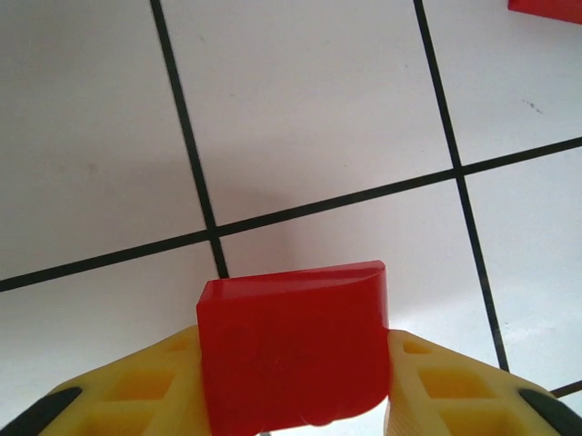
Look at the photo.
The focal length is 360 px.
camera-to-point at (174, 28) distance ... 13.0 cm
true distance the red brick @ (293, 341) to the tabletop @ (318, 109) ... 11.1 cm
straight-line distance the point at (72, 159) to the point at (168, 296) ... 5.9 cm
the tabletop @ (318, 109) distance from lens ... 13.7 cm
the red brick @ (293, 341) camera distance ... 4.2 cm
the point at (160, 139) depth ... 12.9 cm
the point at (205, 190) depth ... 13.1 cm
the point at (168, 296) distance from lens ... 12.9 cm
